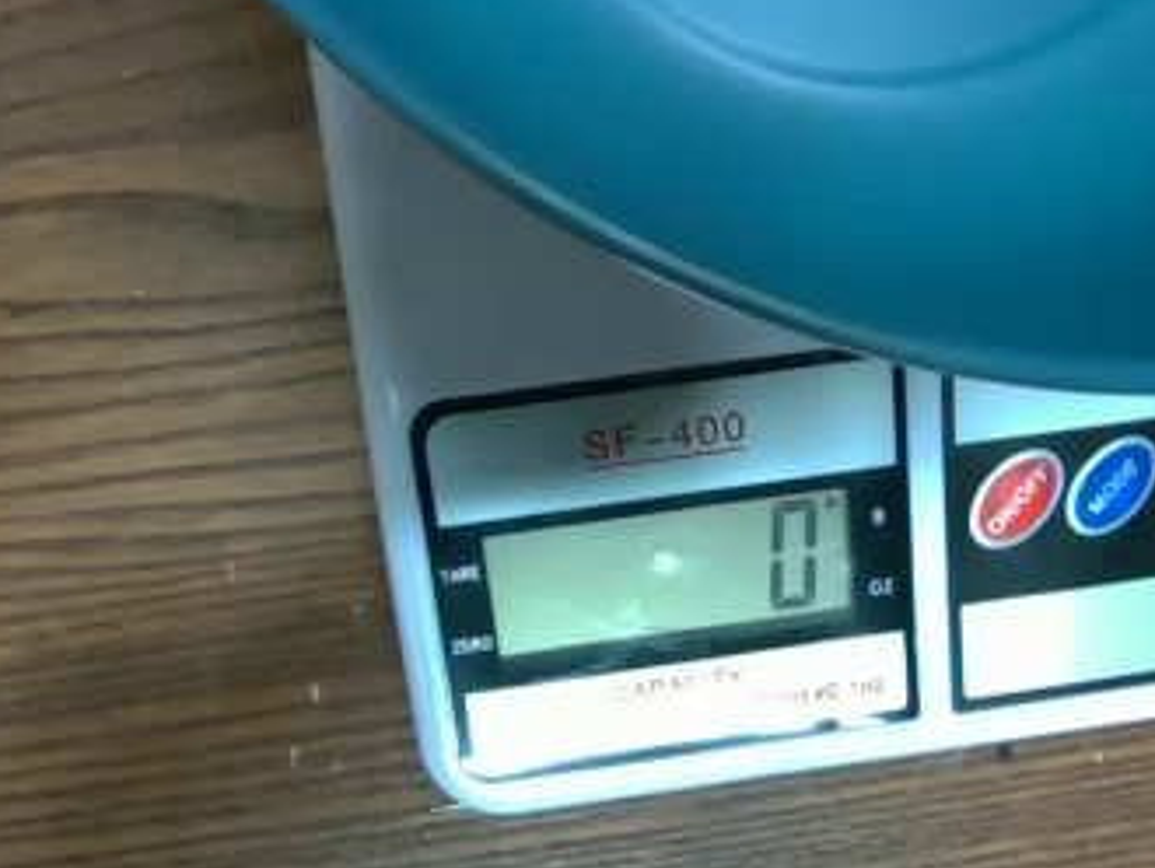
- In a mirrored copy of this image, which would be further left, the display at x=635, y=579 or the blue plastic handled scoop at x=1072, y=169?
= the blue plastic handled scoop
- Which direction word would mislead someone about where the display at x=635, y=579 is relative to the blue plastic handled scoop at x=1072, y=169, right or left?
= right
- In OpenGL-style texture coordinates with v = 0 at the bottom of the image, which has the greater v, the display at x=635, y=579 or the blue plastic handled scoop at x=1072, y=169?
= the blue plastic handled scoop
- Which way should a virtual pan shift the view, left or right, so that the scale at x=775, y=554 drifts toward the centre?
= right
